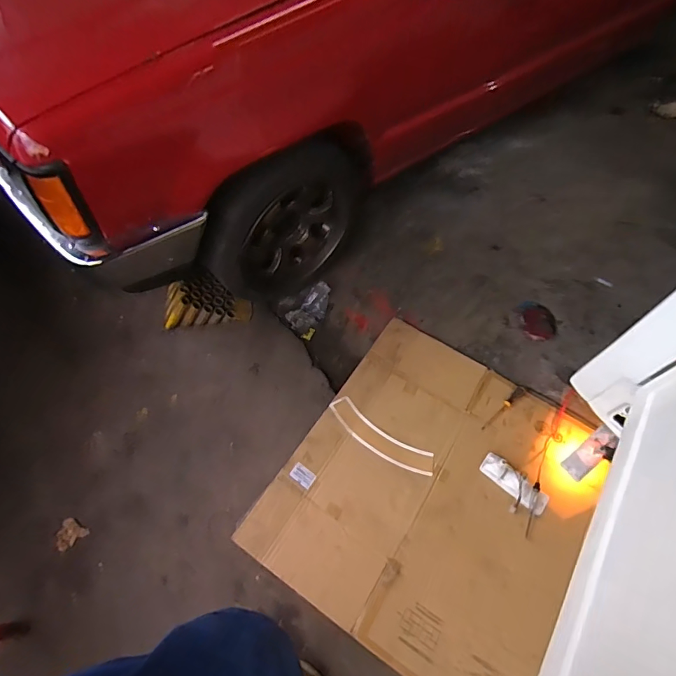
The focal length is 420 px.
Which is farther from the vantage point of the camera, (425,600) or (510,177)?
(510,177)

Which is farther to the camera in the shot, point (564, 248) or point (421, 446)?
point (564, 248)

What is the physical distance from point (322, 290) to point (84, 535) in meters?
1.174

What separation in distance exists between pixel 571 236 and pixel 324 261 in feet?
3.593

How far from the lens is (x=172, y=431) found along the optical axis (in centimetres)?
143.3

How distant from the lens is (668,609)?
47.5cm

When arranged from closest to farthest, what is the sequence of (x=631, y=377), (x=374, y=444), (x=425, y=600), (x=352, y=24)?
(x=631, y=377), (x=425, y=600), (x=374, y=444), (x=352, y=24)

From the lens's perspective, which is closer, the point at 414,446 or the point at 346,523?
the point at 346,523

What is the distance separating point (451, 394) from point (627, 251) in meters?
1.283

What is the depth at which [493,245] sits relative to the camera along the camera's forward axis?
1906mm

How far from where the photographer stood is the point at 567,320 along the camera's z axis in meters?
1.826

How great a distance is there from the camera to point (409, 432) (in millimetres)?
1532

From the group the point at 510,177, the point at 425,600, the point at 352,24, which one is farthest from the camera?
the point at 510,177

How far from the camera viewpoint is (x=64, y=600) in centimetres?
120.5

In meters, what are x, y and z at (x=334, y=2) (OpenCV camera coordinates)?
(-0.014, -1.254, 1.577)

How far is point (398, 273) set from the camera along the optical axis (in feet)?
6.020

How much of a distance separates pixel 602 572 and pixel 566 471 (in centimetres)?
91.0

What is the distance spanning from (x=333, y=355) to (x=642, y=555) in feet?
3.945

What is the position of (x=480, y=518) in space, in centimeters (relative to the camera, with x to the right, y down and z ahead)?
(46.4, 58.7, 137.5)

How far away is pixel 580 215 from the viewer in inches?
73.25

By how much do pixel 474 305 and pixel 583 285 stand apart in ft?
1.642

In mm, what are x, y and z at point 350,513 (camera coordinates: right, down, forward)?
(41, 562, 1347)

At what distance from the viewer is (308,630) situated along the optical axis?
1.178 metres
